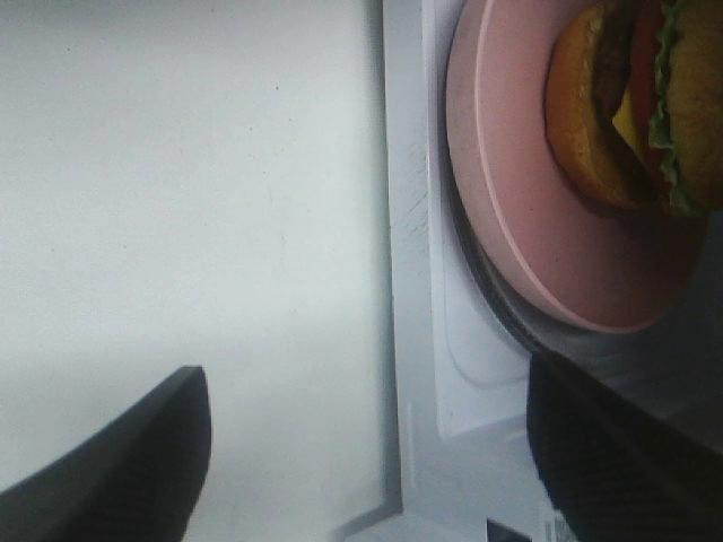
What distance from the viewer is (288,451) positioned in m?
0.245

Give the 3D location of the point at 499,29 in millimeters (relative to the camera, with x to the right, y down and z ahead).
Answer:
(65, -105, 270)

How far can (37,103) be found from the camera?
192 mm

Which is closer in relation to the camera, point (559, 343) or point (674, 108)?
point (674, 108)

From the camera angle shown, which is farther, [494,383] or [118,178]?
[494,383]

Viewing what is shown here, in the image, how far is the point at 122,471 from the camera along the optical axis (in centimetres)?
8.0

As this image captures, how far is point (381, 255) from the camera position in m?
0.282

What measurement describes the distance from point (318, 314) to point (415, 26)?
0.134 m

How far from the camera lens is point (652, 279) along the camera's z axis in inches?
11.99

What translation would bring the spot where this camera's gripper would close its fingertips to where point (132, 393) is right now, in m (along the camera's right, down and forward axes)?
(-0.038, -0.008, -0.027)

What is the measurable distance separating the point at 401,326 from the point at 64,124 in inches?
6.15

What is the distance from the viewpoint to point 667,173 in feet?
0.814

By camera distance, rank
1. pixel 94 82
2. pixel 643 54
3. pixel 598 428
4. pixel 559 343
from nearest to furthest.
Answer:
1. pixel 598 428
2. pixel 94 82
3. pixel 643 54
4. pixel 559 343

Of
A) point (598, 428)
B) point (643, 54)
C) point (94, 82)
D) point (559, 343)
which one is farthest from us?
point (559, 343)

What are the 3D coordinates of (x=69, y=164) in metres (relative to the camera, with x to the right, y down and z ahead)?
(-0.101, -0.030, 0.198)

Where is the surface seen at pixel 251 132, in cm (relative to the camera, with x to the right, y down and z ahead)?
(-4.7, -5.0, 24.0)

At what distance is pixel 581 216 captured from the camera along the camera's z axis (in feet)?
0.985

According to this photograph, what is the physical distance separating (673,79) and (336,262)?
163 mm

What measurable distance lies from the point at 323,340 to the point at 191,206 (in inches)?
3.30

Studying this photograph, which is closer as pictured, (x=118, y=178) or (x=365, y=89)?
(x=118, y=178)

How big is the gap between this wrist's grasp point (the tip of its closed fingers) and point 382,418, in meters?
0.169

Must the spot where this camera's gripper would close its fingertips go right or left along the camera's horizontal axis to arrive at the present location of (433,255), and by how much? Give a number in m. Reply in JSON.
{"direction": "right", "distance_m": 0.031}

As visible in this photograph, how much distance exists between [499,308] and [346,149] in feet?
0.350

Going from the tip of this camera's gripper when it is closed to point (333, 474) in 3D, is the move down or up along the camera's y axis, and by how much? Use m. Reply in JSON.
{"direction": "down", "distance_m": 0.072}

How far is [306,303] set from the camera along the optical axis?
0.829 ft

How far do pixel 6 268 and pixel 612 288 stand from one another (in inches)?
10.52

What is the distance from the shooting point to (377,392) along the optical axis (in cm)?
27.8
